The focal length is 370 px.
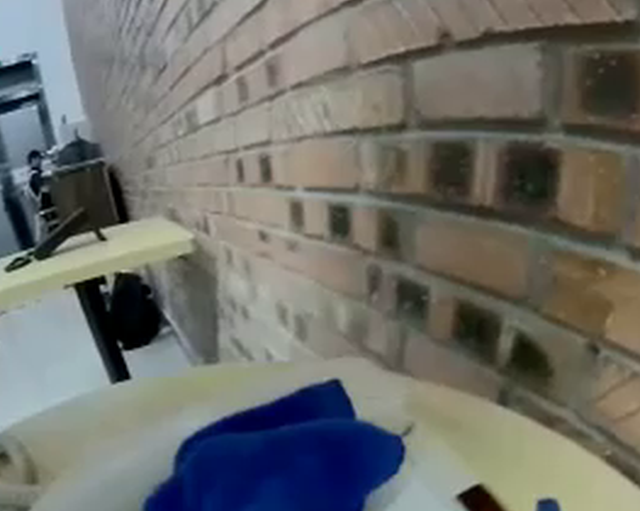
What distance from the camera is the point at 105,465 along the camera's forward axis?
4.74 inches

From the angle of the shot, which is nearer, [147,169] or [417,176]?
[417,176]

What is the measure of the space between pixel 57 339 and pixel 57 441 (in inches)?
95.06

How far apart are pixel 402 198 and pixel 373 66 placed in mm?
122

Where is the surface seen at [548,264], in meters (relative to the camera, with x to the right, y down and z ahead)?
(0.157, -0.001, 0.244)

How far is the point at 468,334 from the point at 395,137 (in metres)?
0.184

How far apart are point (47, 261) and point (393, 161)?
0.905m

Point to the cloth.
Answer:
[256,487]

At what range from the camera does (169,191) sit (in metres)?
1.177

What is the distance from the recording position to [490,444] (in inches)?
8.98

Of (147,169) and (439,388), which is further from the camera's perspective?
(147,169)

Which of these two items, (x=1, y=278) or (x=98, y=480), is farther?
(x=1, y=278)

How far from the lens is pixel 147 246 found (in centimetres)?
81.0

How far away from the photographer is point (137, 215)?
2025mm

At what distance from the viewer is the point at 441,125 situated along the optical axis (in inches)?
11.84

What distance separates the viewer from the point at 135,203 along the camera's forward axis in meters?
2.026

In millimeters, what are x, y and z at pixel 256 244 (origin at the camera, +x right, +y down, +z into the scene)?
(-111, -22, 665)

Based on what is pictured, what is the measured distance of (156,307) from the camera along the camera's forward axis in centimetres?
206.5
